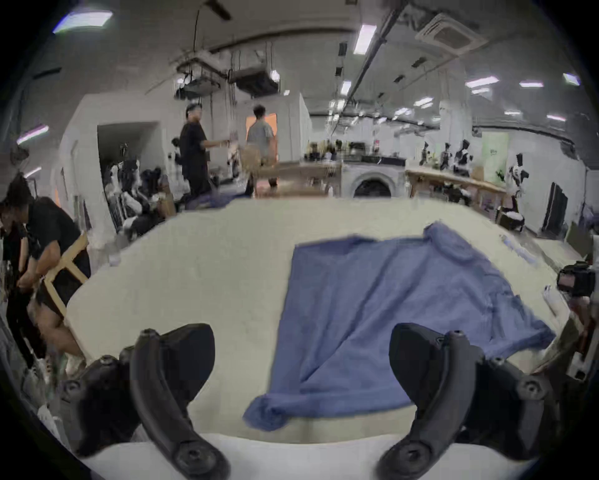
Operator: Give me the range from the camera to point 329,387. I need it in cm. Roughly is fine. Say it as you would aloud.
Robot: Eighteen centimetres.
Operator: If you measured from the camera, would point 210,99 or point 255,280 be closer?
Robot: Point 255,280.
Operator: Which object has the greater depth, point 180,202 or point 147,262?
Robot: Point 180,202.
Operator: Check: point 393,267 nearer than 18 centimetres to camera? Reply YES or NO.
Robot: NO.
Operator: Tell me how far into the scene point 356,188 sits, measured from the camera. I need it in cm. Roughly is fine. Say it as you would aloud.
Robot: One hundred forty-four centimetres.
Operator: Can you measure point 356,188 to point 329,387 (cm)? Roughly is fine. Say it as you would aloud.
Robot: One hundred forty-nine centimetres.
Operator: Using depth, how far is point 393,267 from point 255,280 (cm)? Roughly is fine. Say it as you would aloud.
Robot: Thirty-four centimetres.
Operator: Straight-line distance, point 147,262 to point 180,202 (cm)? Roughly is fine. Say it as you would aloud.
Robot: Three hundred twenty-nine centimetres.
